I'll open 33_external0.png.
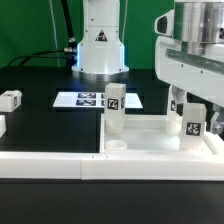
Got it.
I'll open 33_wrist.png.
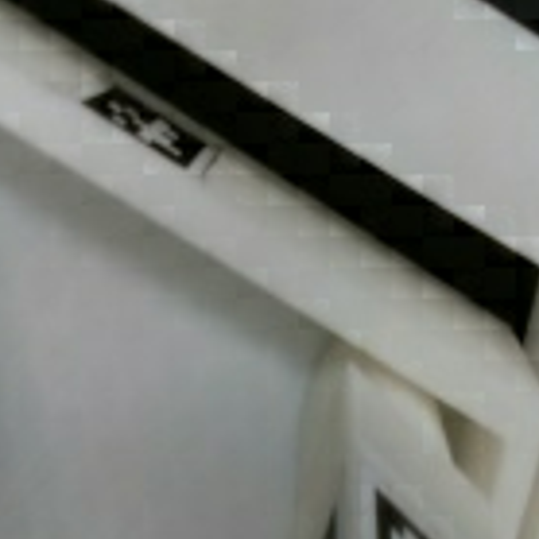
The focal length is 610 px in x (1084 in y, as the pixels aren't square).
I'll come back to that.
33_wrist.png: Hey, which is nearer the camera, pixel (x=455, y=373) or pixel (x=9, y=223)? pixel (x=455, y=373)
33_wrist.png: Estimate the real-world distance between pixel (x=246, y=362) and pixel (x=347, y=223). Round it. approx. 0.03 m
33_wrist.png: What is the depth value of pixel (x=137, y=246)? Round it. approx. 0.14 m
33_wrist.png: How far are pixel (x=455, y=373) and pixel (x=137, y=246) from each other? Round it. approx. 0.07 m
